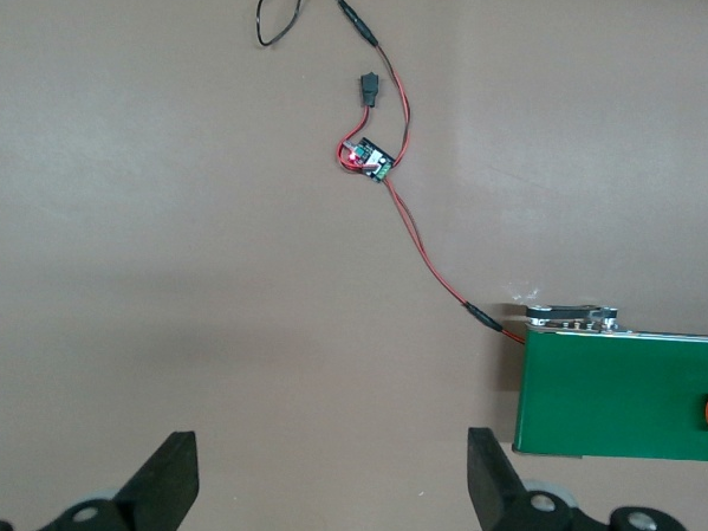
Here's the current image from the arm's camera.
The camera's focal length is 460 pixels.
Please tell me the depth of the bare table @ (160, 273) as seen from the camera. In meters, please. 0.588 m
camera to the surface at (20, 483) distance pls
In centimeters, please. 61.8 cm
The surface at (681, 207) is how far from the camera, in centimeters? 57.6 cm
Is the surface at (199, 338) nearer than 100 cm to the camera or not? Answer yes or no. Yes
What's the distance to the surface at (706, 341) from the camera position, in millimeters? 527 mm
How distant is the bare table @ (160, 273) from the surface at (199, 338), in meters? 0.097 m
